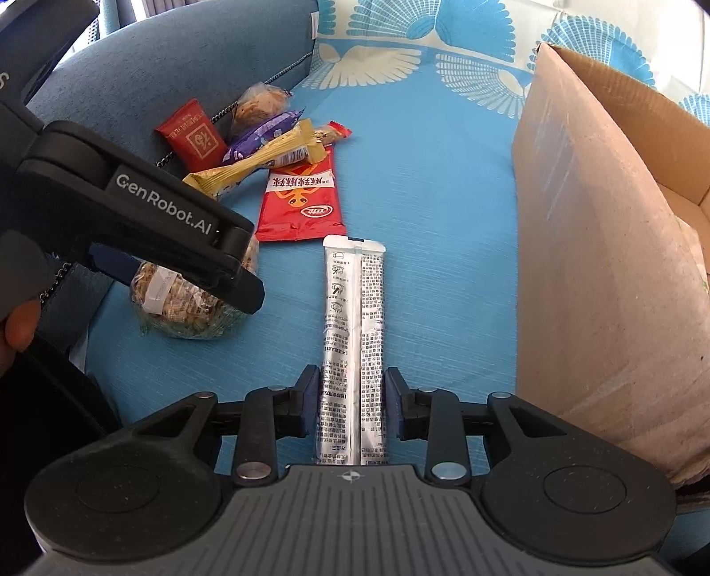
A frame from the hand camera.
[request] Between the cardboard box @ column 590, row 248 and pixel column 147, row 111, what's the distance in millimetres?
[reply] 318 mm.
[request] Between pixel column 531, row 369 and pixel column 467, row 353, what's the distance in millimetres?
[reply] 39 mm.
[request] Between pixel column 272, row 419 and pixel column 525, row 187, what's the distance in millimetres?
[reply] 254 mm.
